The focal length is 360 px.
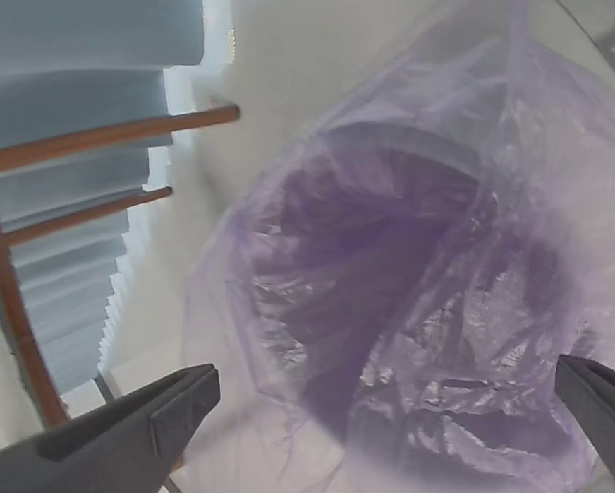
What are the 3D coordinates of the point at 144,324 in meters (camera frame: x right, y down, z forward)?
(-0.607, 0.292, 1.336)

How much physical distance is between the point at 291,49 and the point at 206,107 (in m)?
0.242

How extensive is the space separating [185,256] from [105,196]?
228 millimetres

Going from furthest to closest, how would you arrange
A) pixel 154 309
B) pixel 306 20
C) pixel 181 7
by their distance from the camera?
1. pixel 154 309
2. pixel 181 7
3. pixel 306 20

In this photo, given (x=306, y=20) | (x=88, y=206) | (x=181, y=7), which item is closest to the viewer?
(x=306, y=20)

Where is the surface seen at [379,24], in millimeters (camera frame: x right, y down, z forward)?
(73, -247, 356)

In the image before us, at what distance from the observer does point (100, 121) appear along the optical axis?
0.599 meters

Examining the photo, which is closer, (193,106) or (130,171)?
(193,106)

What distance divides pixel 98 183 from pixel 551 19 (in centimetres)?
84.7

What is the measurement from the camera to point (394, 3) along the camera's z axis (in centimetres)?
33.5

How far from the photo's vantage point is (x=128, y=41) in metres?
0.476

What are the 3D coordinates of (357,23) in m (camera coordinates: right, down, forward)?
(0.049, -0.258, 0.375)

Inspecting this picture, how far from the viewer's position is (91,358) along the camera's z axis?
2.250 m

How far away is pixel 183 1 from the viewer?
1.638 ft

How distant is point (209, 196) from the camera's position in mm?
721

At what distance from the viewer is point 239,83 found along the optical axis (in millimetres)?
553

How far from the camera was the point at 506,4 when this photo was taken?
257 millimetres

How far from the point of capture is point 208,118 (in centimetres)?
54.4

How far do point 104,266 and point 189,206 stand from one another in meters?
0.648

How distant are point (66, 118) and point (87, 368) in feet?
8.077

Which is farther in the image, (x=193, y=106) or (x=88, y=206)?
(x=88, y=206)

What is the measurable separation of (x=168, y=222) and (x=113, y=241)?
30.7 centimetres

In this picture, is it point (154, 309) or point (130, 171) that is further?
point (154, 309)
